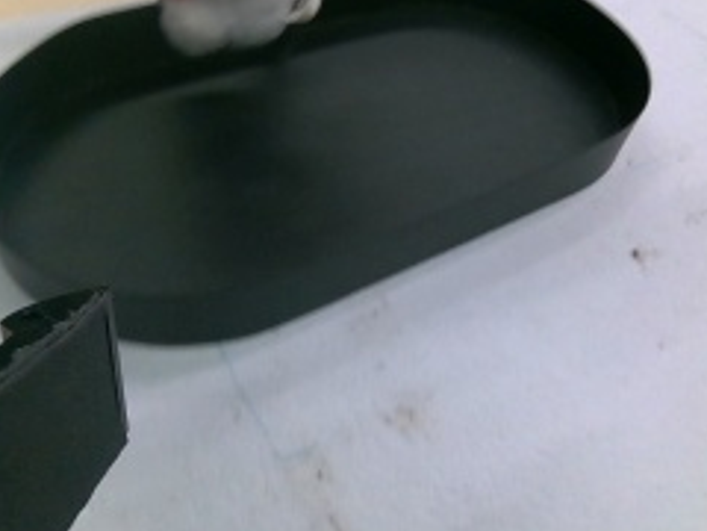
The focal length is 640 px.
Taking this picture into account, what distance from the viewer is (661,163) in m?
0.311

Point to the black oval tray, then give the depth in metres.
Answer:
[328, 160], 0.275 metres

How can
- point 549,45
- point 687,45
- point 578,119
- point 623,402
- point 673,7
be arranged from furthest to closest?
point 673,7
point 687,45
point 549,45
point 578,119
point 623,402

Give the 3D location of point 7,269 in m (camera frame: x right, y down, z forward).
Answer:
(-0.116, 0.002, 0.214)

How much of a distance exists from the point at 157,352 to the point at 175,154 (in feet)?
0.305

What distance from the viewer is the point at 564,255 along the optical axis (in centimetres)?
26.1

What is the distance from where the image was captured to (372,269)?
0.229 m

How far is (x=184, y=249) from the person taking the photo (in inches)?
9.25

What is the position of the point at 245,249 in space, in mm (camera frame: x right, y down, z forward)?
(-40, -6, 239)

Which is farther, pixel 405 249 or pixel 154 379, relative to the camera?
pixel 405 249

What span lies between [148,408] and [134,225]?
75 mm

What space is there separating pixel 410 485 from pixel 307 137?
157mm

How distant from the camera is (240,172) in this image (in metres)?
0.263

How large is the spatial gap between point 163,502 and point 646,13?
40.9 centimetres

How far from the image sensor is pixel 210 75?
29.8 centimetres

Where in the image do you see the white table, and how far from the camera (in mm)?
[564,414], 214 mm

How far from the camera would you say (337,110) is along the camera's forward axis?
0.973ft

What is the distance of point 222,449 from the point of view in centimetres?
19.0

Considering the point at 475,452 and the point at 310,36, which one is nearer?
the point at 475,452
